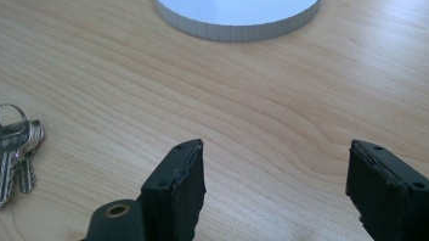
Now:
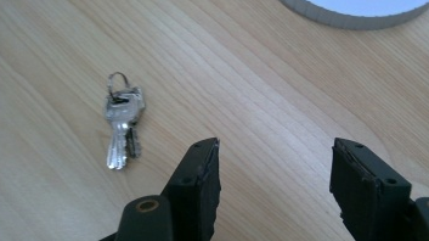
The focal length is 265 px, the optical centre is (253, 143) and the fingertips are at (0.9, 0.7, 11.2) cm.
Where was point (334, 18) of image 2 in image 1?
[233, 33]
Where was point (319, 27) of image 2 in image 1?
[222, 44]
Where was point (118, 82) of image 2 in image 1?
[11, 114]
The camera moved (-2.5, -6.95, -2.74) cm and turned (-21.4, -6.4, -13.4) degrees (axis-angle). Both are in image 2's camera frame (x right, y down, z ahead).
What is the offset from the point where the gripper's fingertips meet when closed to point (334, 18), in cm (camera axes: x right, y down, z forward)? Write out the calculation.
In image 1: (233, 33)
Lens distortion: small
With the camera's turn undone = (233, 33) rotated by (21.4, 6.4, 13.4) degrees = (309, -111)
Shift in y = -111 - 18 = -129 px
Pixels from centre = -111 - 143 = -254 px
Depth = (focal length * move down - pixels from centre * move ahead) / shift = (265 * (-6.95) - (-254) * (-2.74)) / (-129) = (-1841.75 - 695.96) / (-129) = -2537.71 / (-129) = 19.7 cm
Right of the camera = (x - centre x) * depth / focal length = (334 - 253) * 19.7 / 265 = 6.0 cm
Down from the camera = (y - centre y) * depth / focal length = (18 - 143) * 19.7 / 265 = -9.3 cm
Offset = (right, down, depth) - fingertips = (6.0, -9.3, 19.7) - (0.9, 0.7, 11.2) = (5.1, -10.0, 8.5) cm
Would the fingertips close on that exact spot? no
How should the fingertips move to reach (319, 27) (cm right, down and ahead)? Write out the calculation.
In image 1: (222, 44)
Lens distortion: small
With the camera's turn undone = (222, 44) rotated by (21.4, 6.4, 13.4) degrees = (291, -96)
Shift in y = -96 - 27 = -123 px
Pixels from centre = -96 - 143 = -239 px
Depth = (focal length * move down - pixels from centre * move ahead) / shift = (265 * (-6.95) - (-239) * (-2.74)) / (-123) = (-1841.75 - 654.86) / (-123) = -2496.61 / (-123) = 20.3 cm
Right of the camera = (x - centre x) * depth / focal length = (319 - 253) * 20.3 / 265 = 5.1 cm
Down from the camera = (y - centre y) * depth / focal length = (27 - 143) * 20.3 / 265 = -8.9 cm
Offset = (right, down, depth) - fingertips = (5.1, -8.9, 20.3) - (0.9, 0.7, 11.2) = (4.2, -9.6, 9.1) cm
Would the fingertips close on that exact spot? no
